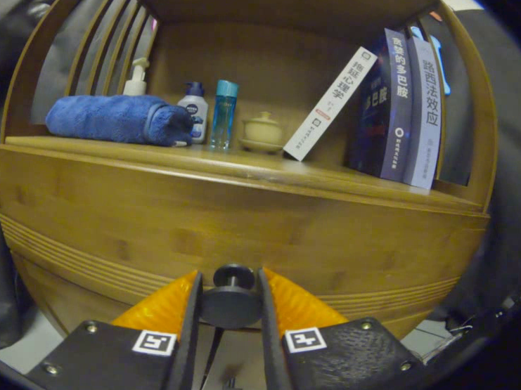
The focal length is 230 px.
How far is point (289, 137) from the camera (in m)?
0.467
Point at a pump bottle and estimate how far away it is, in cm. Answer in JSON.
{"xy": [136, 79], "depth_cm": 36.9}
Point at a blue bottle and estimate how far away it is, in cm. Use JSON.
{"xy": [223, 113], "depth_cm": 38.7}
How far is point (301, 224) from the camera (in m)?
0.142
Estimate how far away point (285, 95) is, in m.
0.450
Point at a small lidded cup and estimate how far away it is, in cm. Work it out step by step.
Location: (262, 131)
Endpoints: (243, 130), (283, 133)
Span in the image = √((283 − 243)² + (133 − 130)²) = 40 px
Real span ≈ 6.9 cm
Distance = focal length × real span ÷ span in the image = 230 × 6.9 ÷ 40 = 39.7 cm
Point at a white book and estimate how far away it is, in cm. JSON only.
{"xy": [331, 102], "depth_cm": 28.8}
